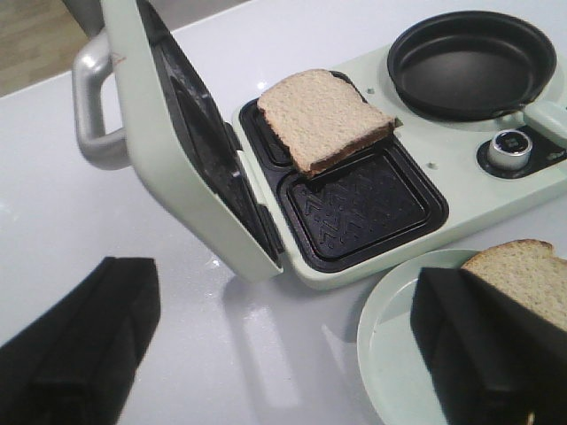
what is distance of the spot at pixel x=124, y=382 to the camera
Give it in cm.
around 8.7cm
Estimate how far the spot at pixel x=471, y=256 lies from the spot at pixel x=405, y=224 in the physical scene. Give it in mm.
around 69mm
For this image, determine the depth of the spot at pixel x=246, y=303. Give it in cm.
around 42.5cm
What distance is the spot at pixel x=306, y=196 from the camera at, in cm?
around 42.3cm
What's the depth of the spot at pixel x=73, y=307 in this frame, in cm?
around 8.8cm
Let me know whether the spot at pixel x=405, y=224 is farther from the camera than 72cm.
no
